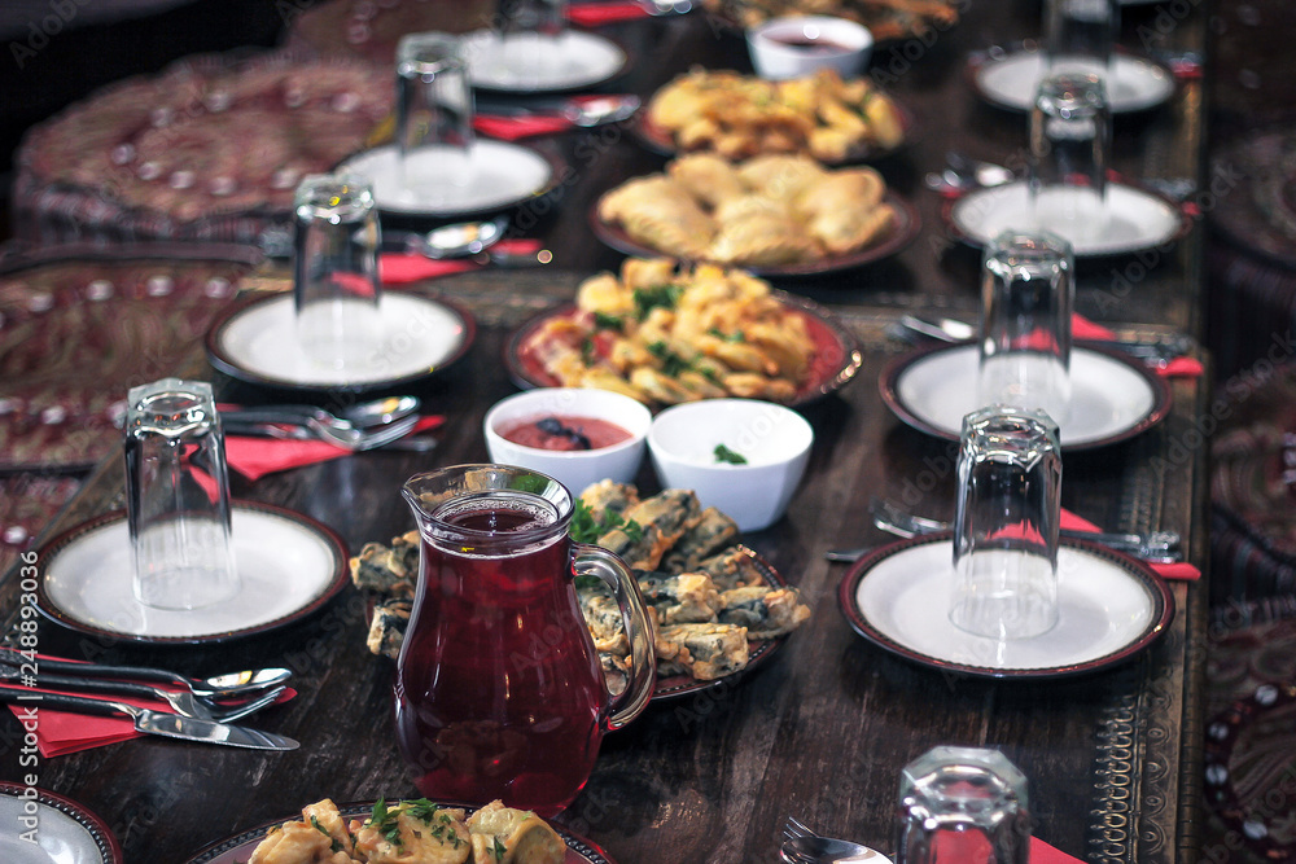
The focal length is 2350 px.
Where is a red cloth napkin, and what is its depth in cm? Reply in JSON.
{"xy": [290, 451], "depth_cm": 167.5}
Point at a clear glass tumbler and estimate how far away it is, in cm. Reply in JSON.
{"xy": [1006, 525], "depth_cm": 144.4}
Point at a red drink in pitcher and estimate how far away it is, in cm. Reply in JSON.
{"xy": [499, 648], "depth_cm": 122.5}
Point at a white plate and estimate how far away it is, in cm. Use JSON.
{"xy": [1069, 648], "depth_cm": 140.7}
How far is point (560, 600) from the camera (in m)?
1.237
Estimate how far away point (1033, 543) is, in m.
1.444
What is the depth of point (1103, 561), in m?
1.472
